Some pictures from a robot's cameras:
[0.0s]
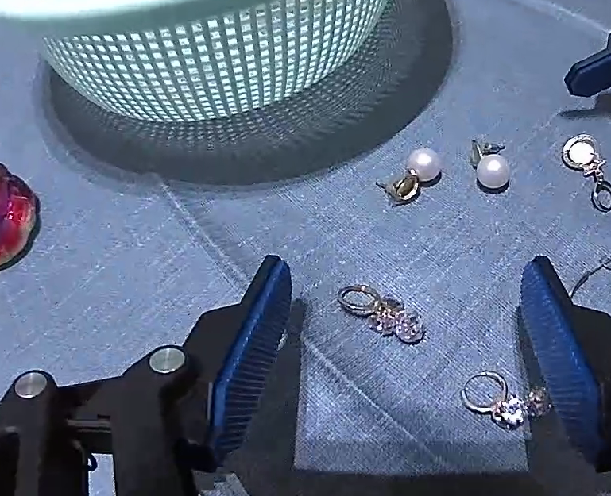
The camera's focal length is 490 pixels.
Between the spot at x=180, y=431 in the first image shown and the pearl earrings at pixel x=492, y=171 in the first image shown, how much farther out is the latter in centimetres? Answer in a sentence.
Taking the spot at x=180, y=431 in the first image shown as the reference, the pearl earrings at pixel x=492, y=171 in the first image shown is farther away by 8.1 cm.
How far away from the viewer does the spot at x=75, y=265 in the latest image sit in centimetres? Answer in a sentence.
Along the camera's viewing axis, the spot at x=75, y=265 in the latest image is 16.2 cm out.
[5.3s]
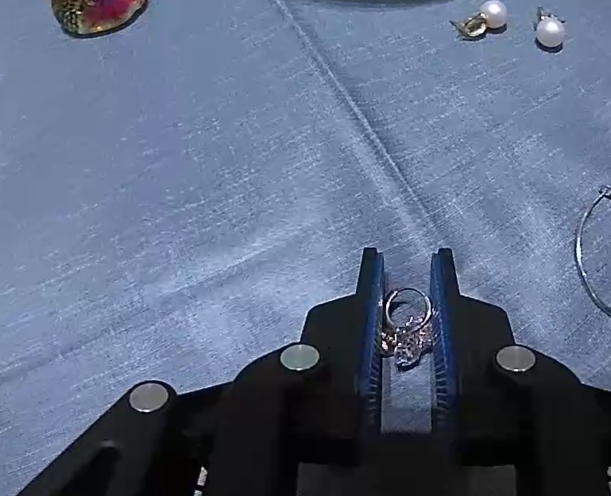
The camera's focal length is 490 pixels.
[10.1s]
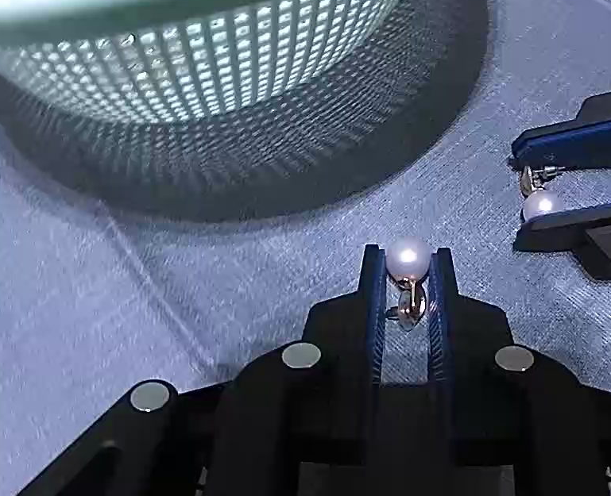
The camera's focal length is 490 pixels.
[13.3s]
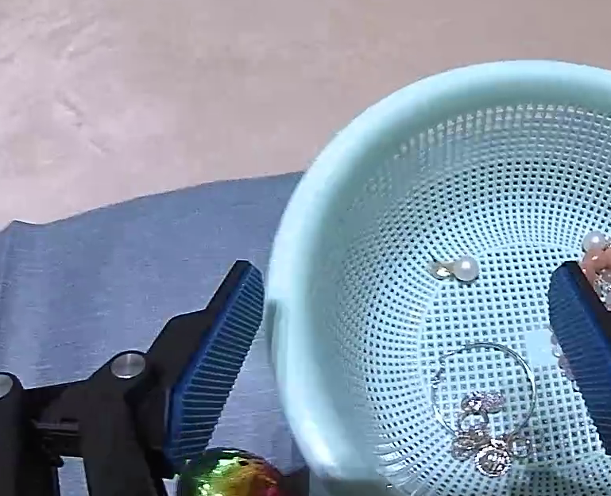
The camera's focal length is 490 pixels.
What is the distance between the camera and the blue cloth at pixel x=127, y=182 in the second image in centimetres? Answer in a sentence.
The image puts the blue cloth at pixel x=127, y=182 in the second image at a depth of 15.1 cm.
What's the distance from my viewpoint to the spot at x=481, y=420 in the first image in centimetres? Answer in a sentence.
The image puts the spot at x=481, y=420 in the first image at a depth of 12.4 cm.
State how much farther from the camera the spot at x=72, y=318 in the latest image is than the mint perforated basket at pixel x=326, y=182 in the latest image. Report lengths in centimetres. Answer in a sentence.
Relative to the mint perforated basket at pixel x=326, y=182 in the latest image, the spot at x=72, y=318 in the latest image is further back by 6.9 cm.
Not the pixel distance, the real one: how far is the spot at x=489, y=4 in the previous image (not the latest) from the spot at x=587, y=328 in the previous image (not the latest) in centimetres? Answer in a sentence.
A string stretched from the spot at x=489, y=4 in the previous image (not the latest) to the spot at x=587, y=328 in the previous image (not the latest) would measure 12.3 cm.
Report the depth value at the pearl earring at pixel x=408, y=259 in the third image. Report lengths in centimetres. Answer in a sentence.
The pearl earring at pixel x=408, y=259 in the third image lies at roughly 12.1 cm from the camera.
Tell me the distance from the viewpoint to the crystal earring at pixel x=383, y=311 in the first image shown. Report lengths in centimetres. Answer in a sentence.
The distance from the camera to the crystal earring at pixel x=383, y=311 in the first image shown comes out to 14.3 cm.
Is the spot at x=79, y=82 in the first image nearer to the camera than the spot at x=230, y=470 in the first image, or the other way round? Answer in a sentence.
For the spot at x=230, y=470 in the first image versus the spot at x=79, y=82 in the first image, closer to the camera is the spot at x=230, y=470 in the first image.
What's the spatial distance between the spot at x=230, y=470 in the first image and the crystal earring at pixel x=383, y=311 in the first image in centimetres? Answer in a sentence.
The estimated distance from the crystal earring at pixel x=383, y=311 in the first image to the spot at x=230, y=470 in the first image is 6.5 cm.
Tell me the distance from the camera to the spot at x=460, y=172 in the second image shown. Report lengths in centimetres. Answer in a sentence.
The estimated depth of the spot at x=460, y=172 in the second image shown from the camera is 14.2 cm.
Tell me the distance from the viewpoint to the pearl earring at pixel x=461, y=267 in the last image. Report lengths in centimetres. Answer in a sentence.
The distance between the lens and the pearl earring at pixel x=461, y=267 in the last image is 21.4 cm.
